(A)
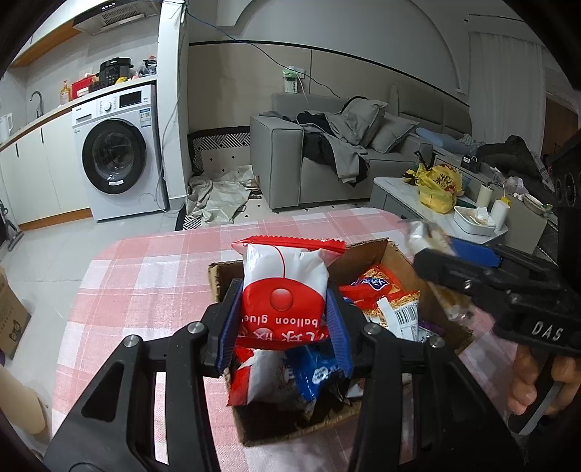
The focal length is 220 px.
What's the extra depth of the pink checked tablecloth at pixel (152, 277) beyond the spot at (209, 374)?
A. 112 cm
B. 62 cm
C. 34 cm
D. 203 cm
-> C. 34 cm
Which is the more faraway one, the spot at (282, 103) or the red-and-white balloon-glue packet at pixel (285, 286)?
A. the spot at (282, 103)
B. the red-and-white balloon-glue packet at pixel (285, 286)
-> A. the spot at (282, 103)
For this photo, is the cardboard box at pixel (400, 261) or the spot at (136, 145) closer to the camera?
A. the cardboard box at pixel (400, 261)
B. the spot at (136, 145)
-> A. the cardboard box at pixel (400, 261)
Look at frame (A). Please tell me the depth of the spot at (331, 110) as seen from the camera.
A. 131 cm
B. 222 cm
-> B. 222 cm
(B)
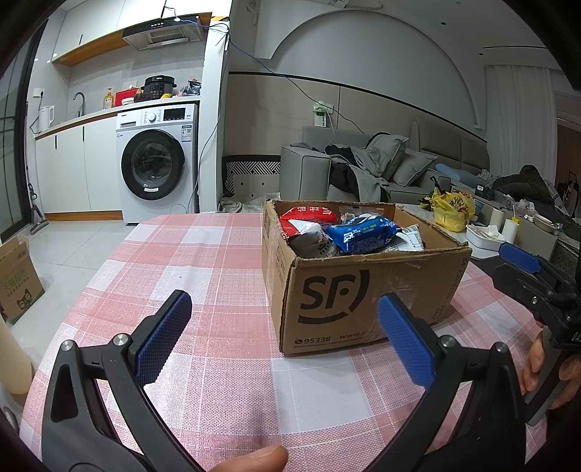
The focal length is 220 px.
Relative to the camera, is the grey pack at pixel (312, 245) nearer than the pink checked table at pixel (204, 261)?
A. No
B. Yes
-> B. Yes
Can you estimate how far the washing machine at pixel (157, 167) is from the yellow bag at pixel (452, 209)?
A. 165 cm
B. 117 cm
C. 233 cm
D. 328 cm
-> C. 233 cm
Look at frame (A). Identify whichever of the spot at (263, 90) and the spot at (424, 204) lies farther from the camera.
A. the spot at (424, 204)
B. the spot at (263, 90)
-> B. the spot at (263, 90)
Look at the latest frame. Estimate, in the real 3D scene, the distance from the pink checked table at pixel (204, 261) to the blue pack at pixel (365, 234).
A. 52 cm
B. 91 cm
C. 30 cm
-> C. 30 cm
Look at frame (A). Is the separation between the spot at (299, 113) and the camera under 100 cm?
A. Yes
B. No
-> B. No
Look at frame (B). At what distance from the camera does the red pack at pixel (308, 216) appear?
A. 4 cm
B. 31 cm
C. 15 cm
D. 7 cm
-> B. 31 cm
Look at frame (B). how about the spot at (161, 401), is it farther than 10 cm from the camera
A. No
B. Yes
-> B. Yes
